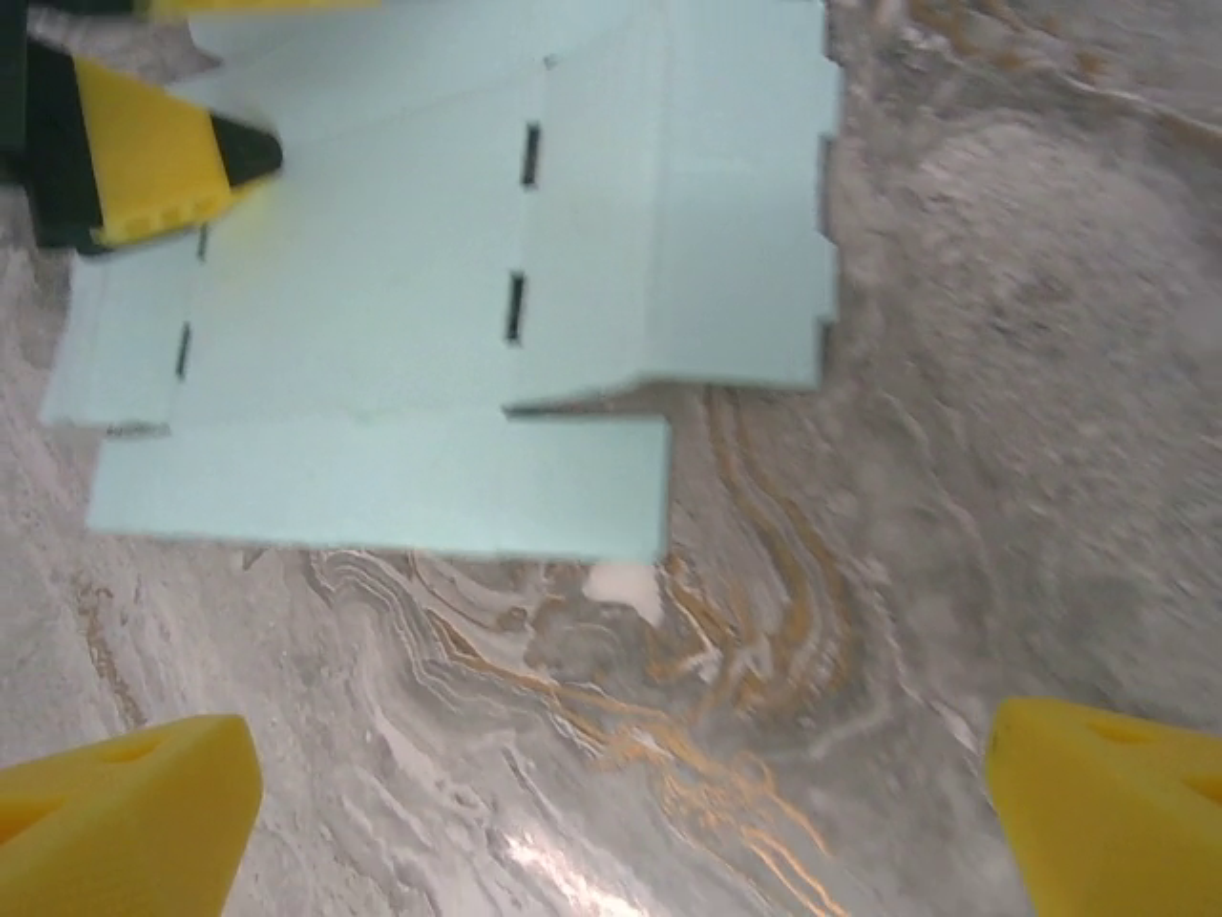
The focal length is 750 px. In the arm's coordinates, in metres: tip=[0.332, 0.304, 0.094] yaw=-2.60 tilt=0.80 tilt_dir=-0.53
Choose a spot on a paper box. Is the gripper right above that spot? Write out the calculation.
Paper box: at (421, 287)
Spot straight below the gripper: (781, 698)
Gap right in the image ≈ -0.098 m
Gap up in the image ≈ 0.118 m
Image right, in the arm's axes = (cos(yaw), sin(yaw)) = (cos(-2.60), sin(-2.60)) = (-0.857, -0.516)
Image up, in the arm's axes = (-sin(yaw), cos(yaw)) = (0.516, -0.857)
Move = gap right × image right + gap up × image up = -0.098 × (-0.857, -0.516) + 0.118 × (0.516, -0.857) = (0.145, -0.051) m
Target = tip + move = (0.332, 0.304) + (0.145, -0.051) = (0.477, 0.253) m
Distance to move = √(0.145² + (-0.051)²) = 0.154 m
Lined up (within 0.02 m)? 0.154 ≥ 0.02, so no
